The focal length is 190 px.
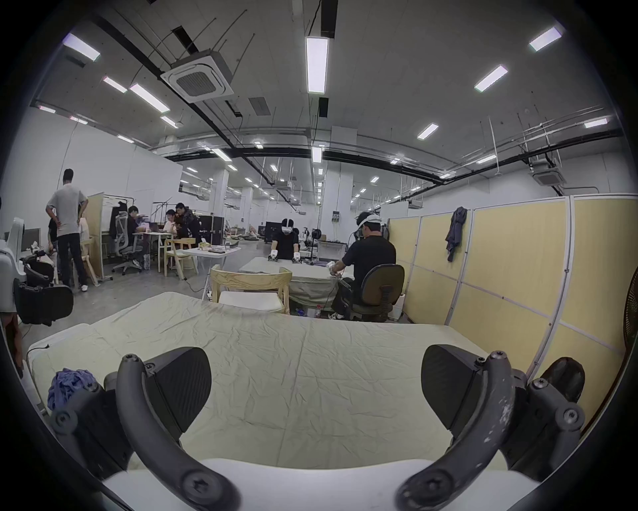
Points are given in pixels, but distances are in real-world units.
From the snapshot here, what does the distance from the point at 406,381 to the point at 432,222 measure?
1985mm

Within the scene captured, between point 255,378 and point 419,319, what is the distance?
1991 mm

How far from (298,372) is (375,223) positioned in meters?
1.34

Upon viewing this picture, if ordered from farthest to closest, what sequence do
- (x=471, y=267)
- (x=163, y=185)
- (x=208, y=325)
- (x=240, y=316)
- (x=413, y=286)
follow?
(x=163, y=185), (x=413, y=286), (x=471, y=267), (x=240, y=316), (x=208, y=325)

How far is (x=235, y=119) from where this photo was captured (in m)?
5.67

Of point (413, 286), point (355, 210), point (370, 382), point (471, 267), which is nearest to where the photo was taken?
point (370, 382)

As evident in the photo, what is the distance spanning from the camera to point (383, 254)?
5.091ft

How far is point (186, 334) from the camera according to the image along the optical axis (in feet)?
2.15

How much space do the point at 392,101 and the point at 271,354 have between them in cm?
656.2

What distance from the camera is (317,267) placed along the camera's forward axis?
8.529 ft

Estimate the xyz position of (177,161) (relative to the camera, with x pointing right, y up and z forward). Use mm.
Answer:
(-5948, 3951, 5774)

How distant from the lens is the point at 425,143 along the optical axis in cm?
598.1

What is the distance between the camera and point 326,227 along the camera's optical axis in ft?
21.48

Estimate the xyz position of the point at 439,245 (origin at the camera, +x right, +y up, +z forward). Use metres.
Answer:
(1.315, 0.119, 1.804)

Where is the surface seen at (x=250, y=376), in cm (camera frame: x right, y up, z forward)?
(-23.3, -40.9, 52.9)

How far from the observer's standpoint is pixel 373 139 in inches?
260.79

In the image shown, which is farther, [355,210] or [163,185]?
[355,210]

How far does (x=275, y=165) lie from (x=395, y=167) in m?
5.07

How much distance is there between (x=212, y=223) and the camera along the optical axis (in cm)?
598.9

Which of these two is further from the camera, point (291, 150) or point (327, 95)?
point (291, 150)

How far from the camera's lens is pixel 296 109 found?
17.023 feet

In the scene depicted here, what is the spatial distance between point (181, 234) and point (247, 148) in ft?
13.74

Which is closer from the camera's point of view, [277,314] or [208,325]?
[208,325]
